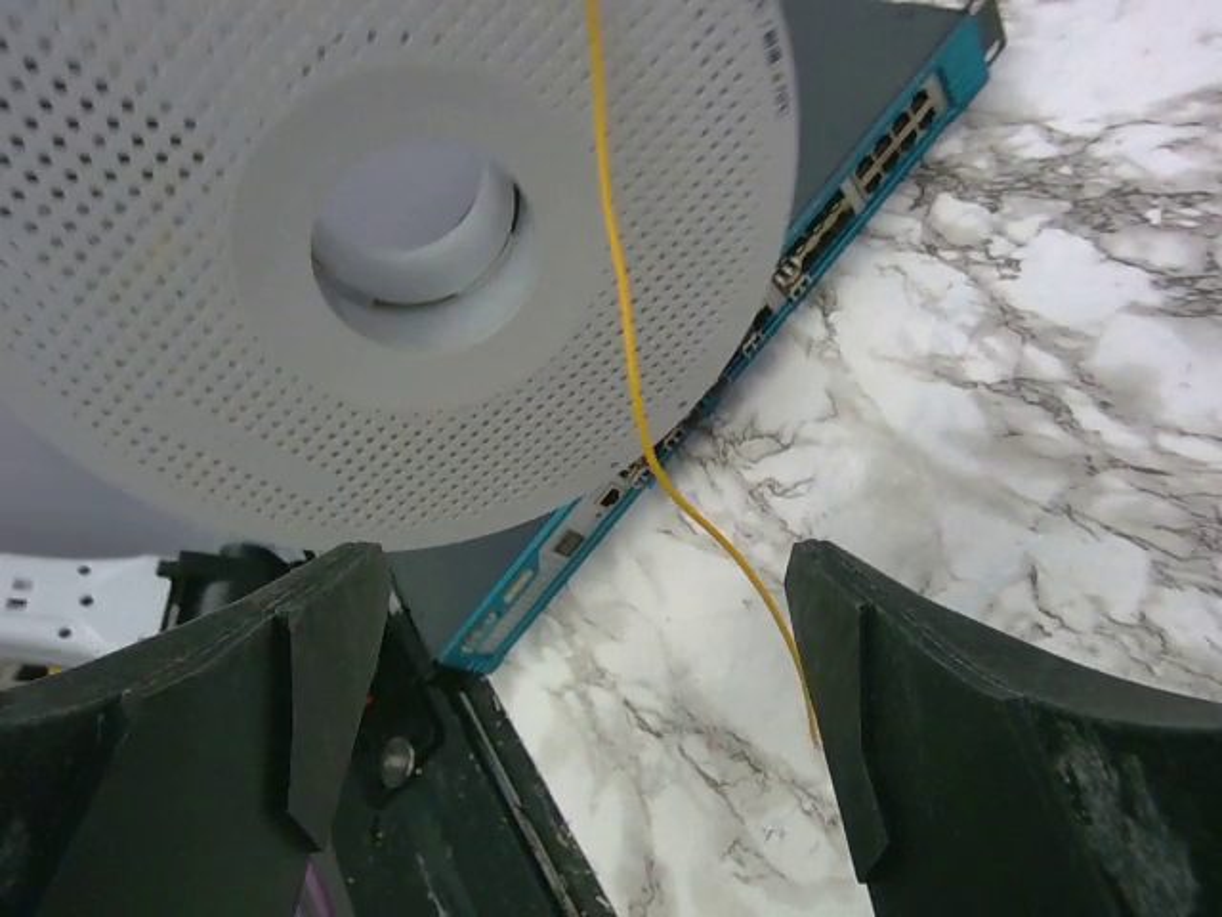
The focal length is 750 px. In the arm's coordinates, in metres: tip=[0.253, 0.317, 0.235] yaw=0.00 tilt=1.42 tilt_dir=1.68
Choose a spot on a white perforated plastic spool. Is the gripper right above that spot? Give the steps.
White perforated plastic spool: pixel (180, 134)
Going straight down, the gripper lands at: (913, 723)
Offset right in the picture ~ -0.038 m
Offset up in the picture ~ 0.072 m
Picture right, in the arm's axes = (cos(yaw), sin(yaw)) = (cos(0.00), sin(0.00)) = (1.000, 0.000)
Picture up, in the arm's axes = (-sin(yaw), cos(yaw)) = (0.000, 1.000)
Move = offset right * picture right + offset up * picture up = -0.038 * (1.000, 0.000) + 0.072 * (0.000, 1.000) = (-0.038, 0.072) m
Goal = tip + move = (0.253, 0.317) + (-0.038, 0.072) = (0.215, 0.389) m
Length of the move = sqrt((-0.038)**2 + 0.072**2) = 0.081 m
Lined up (within 0.02 m)? 0.081 >= 0.02, so no
